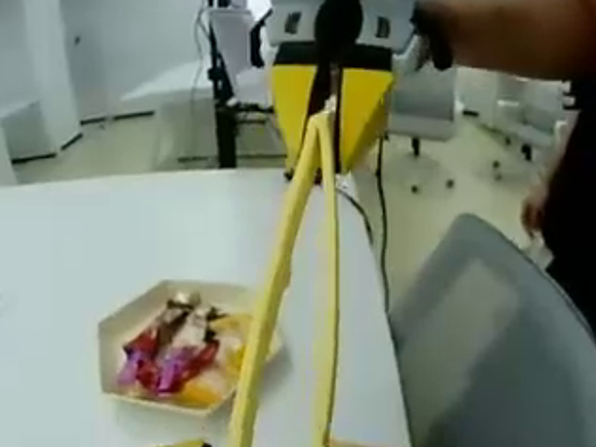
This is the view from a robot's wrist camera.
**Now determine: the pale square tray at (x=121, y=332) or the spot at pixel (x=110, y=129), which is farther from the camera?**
the spot at pixel (x=110, y=129)

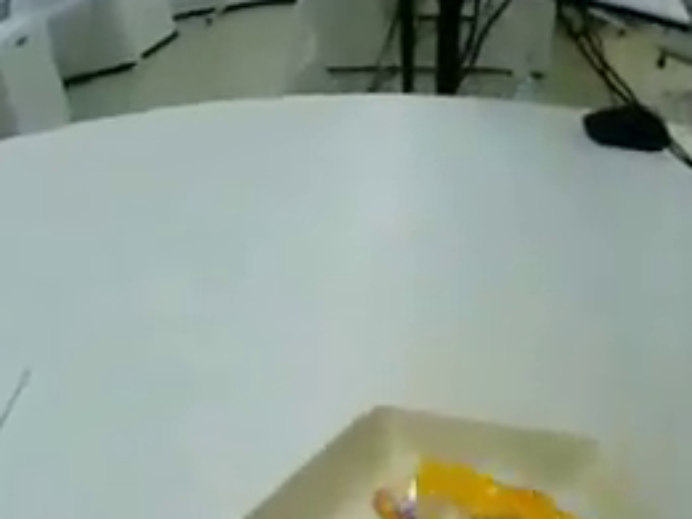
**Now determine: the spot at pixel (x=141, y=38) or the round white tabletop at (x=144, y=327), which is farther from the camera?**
the spot at pixel (x=141, y=38)

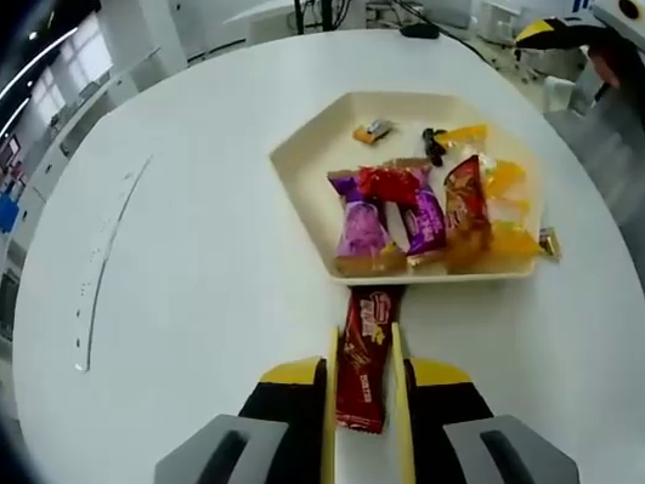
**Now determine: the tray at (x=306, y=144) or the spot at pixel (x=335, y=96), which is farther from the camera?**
the spot at pixel (x=335, y=96)

